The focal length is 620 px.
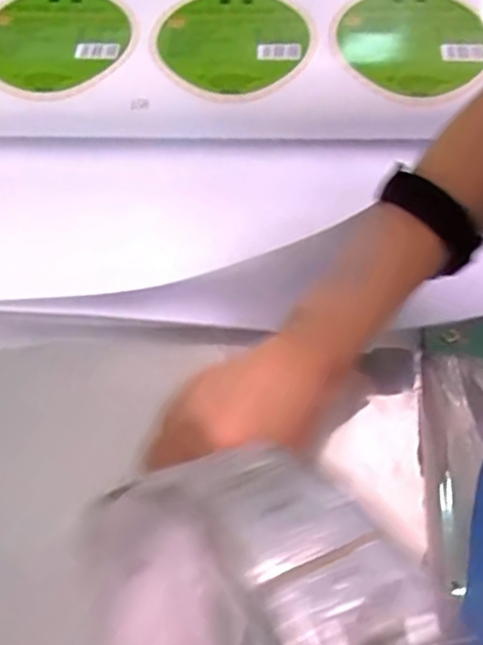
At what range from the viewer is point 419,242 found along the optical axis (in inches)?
14.14

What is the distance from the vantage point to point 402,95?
1.742 ft

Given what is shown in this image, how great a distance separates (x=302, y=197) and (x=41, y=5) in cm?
30.0

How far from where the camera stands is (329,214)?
1.907 ft

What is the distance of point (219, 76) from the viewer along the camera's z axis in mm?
547

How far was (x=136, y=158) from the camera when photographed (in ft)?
1.861

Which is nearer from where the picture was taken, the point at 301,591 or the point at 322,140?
the point at 301,591

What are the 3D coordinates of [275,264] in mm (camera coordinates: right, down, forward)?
(24, -40, 441)

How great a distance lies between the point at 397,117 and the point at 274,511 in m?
0.435

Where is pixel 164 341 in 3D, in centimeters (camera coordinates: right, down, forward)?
(-5.9, 1.5, 47.8)

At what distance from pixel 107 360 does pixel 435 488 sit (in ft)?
0.865

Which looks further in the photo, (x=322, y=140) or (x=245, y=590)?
(x=322, y=140)

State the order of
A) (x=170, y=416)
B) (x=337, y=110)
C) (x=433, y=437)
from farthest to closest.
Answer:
(x=337, y=110), (x=433, y=437), (x=170, y=416)

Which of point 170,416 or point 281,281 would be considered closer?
point 170,416

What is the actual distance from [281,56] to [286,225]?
144 mm

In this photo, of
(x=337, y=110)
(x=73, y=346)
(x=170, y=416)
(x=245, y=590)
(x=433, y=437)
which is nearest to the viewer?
(x=245, y=590)

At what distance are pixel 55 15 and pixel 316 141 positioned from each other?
0.268 m

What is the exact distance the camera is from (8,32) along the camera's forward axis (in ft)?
1.896

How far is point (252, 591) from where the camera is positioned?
0.166 metres

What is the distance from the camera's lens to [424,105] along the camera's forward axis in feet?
1.736

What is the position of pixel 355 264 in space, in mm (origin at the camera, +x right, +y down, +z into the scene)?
(72, -36, 393)

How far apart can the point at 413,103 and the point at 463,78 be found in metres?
0.052

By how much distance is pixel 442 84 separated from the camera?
0.536 meters
